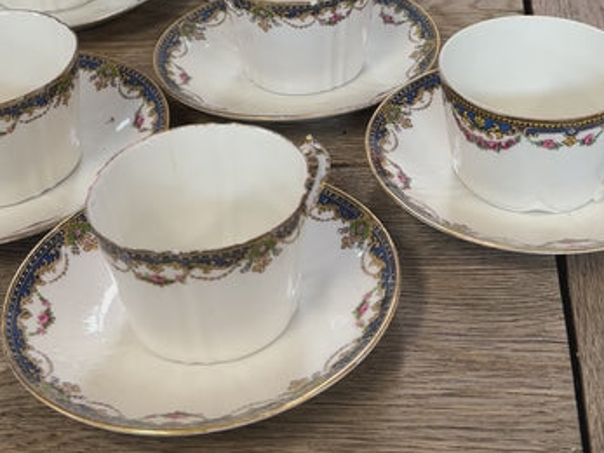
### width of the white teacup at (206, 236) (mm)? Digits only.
84

